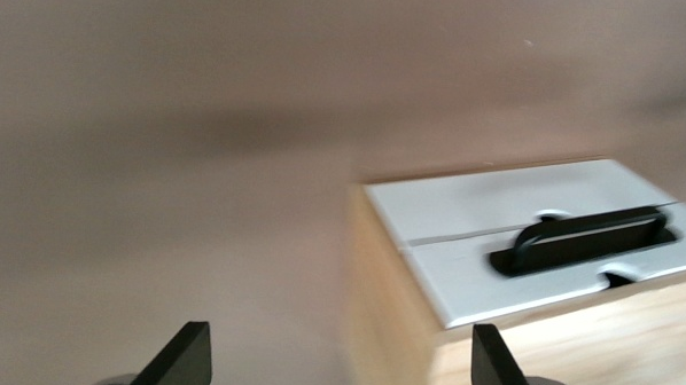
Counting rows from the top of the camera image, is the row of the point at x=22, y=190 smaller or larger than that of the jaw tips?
smaller
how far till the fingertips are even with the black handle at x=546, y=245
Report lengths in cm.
about 20.2 cm
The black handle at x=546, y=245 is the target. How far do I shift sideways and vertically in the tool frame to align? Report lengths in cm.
right: 15.6 cm; down: 2.2 cm
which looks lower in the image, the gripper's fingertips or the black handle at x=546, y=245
the gripper's fingertips
